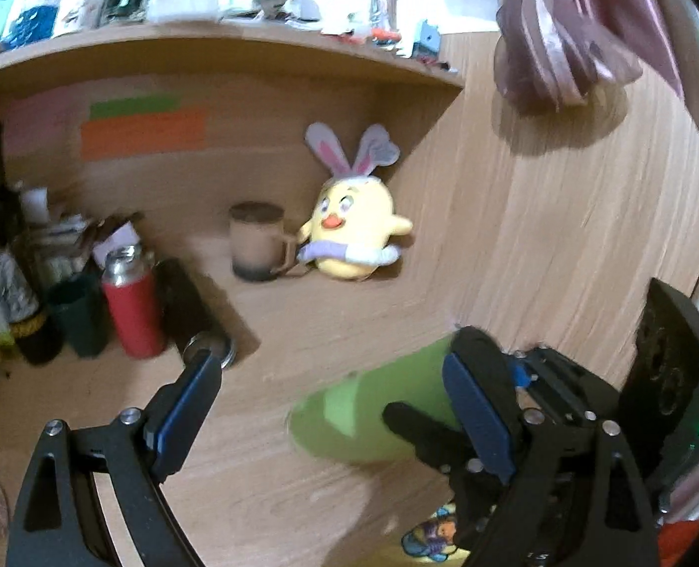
Q: Let me check the distance from the yellow plush chick @ x=352, y=232 to the wooden side wall @ x=556, y=227. Use centimeters.
A: Roughly 30.0 cm.
Q: Tell me the distance between the camera and the desk @ x=323, y=317. Use centimeters.
A: Roughly 43.8 cm.
Q: Next, the distance between the dark green cup @ x=81, y=317 and pixel x=206, y=482. Use centimeters.
A: Roughly 22.2 cm.
Q: How far into the scene is the dark green cup @ x=81, y=317, counting from the camera (centimeters)?
A: Roughly 23.8 cm.
